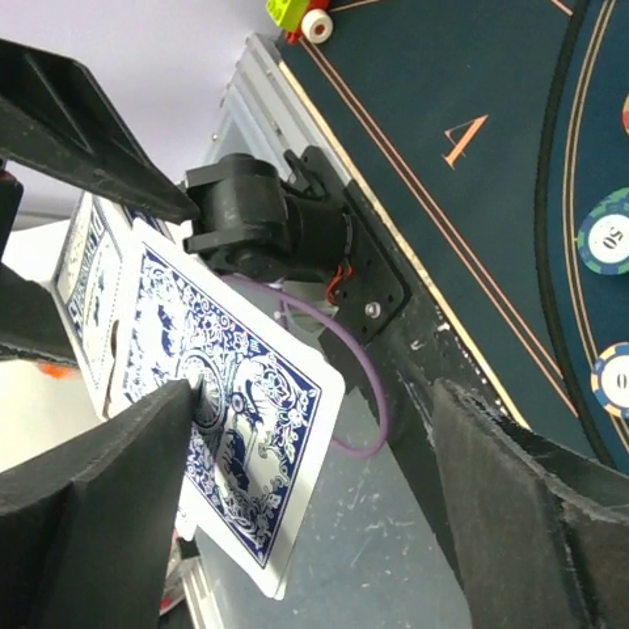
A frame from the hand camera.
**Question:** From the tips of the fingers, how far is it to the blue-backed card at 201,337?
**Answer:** 36 millimetres

